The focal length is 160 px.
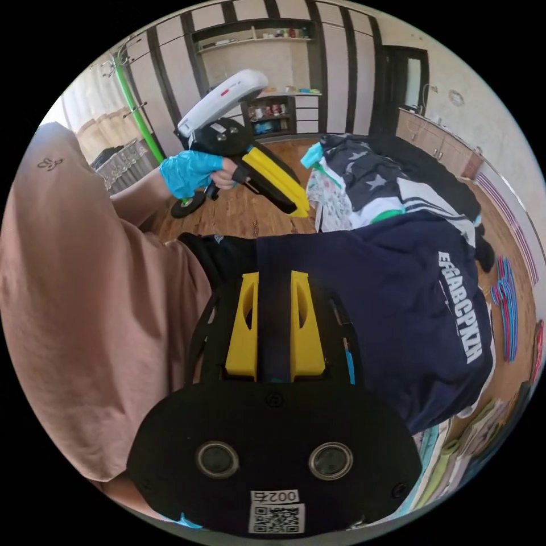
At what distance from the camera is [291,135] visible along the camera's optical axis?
2.453 m

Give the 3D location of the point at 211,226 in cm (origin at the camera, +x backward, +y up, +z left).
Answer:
(-155.4, 50.2, 67.4)

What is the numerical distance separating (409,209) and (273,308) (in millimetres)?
491

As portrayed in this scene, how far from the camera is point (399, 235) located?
34.9 centimetres

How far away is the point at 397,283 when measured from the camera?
1.043 ft

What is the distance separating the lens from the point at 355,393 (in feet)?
0.144

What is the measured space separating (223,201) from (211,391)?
2.020m

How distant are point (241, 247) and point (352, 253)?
0.819 ft

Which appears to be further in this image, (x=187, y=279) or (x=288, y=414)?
(x=187, y=279)

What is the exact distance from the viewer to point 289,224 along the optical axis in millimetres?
1443

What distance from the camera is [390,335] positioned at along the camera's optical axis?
0.928 feet

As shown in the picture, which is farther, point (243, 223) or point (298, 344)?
point (243, 223)

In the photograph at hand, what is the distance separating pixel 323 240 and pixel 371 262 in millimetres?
127

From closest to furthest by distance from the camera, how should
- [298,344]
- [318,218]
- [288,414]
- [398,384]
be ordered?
[288,414], [298,344], [398,384], [318,218]

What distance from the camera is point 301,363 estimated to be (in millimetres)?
61

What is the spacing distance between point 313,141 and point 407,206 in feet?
10.425

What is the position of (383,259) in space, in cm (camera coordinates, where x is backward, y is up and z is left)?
(-33.8, 3.6, -26.6)

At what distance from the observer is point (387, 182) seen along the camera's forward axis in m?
0.429

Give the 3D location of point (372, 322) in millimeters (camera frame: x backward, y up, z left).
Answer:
(-289, -100, -206)

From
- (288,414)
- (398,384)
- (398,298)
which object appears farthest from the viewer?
(398,298)

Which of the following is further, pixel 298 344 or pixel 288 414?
pixel 298 344

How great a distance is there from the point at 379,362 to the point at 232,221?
5.315 ft

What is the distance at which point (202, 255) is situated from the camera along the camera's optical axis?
0.957 ft
